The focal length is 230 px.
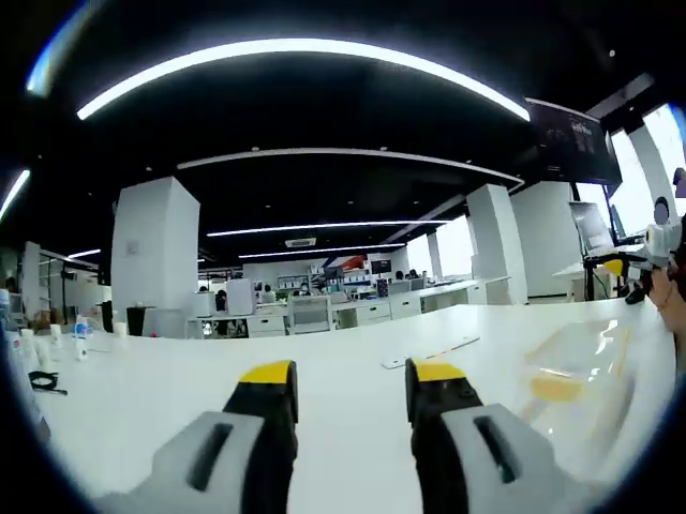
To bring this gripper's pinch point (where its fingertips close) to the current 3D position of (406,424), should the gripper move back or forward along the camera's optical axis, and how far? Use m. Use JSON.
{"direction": "forward", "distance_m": 0.108}

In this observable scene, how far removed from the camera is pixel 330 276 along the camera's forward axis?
487.8cm

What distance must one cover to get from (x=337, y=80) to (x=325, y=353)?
227.3 cm

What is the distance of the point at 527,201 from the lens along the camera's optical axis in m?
3.66

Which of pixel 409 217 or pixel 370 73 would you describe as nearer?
pixel 370 73

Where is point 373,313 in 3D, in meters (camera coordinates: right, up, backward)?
(0.277, -0.649, -2.473)

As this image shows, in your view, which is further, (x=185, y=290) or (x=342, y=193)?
(x=342, y=193)

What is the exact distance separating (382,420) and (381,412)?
21mm

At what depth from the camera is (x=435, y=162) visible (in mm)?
2978

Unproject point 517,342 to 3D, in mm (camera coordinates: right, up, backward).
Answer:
(411, -212, -408)

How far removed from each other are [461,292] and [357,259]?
2752 mm

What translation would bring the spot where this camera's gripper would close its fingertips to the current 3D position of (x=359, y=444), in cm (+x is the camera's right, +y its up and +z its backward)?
(1.6, -17.8, -7.7)

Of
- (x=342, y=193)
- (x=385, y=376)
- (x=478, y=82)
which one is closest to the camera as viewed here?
(x=385, y=376)

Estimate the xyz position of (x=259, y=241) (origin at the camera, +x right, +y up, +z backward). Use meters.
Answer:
(-2.099, 0.329, -5.054)

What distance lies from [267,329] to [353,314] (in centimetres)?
102.0

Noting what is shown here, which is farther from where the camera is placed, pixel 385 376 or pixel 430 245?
pixel 430 245

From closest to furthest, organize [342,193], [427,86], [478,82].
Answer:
[478,82] → [427,86] → [342,193]

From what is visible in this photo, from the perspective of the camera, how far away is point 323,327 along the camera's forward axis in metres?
2.34

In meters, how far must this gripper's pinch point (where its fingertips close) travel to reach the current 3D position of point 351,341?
0.73

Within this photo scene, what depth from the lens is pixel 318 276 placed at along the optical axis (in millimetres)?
5010

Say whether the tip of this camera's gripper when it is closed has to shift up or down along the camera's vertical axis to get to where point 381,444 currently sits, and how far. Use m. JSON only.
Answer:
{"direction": "down", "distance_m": 0.175}

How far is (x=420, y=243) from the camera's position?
577.1cm

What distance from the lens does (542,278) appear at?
332.0cm

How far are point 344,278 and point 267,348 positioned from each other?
13.790 feet

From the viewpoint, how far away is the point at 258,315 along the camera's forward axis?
7.298 feet

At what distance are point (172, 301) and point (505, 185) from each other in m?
6.28

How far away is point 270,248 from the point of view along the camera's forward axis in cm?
519.3
